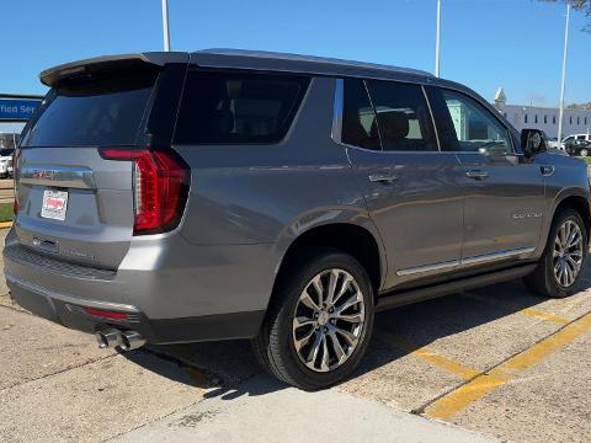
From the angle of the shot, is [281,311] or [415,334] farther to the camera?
[415,334]

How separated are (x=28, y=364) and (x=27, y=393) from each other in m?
0.52

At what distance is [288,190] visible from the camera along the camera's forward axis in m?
3.63

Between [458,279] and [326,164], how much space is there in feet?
5.29

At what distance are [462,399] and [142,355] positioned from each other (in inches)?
85.2

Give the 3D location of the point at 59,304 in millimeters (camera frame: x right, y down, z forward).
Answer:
(-1271, 448, 3550)

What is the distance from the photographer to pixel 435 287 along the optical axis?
4653 mm

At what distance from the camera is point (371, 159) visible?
13.6ft

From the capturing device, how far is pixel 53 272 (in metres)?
3.60

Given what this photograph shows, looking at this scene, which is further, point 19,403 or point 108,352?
point 108,352

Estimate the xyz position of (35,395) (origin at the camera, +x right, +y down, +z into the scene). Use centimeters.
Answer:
(-153, 103, 388)

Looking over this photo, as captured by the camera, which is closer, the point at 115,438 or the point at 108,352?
the point at 115,438

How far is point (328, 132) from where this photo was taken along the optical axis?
3960mm

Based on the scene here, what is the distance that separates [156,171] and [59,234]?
809mm

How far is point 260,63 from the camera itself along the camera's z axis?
3.80 meters

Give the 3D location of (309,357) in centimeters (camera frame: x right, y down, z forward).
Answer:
(8, 79, 384)

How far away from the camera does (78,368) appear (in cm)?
433

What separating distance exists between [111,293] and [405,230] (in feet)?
6.38

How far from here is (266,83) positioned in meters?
3.80

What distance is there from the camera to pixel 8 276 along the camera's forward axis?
4112mm

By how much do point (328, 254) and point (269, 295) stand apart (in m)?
0.51
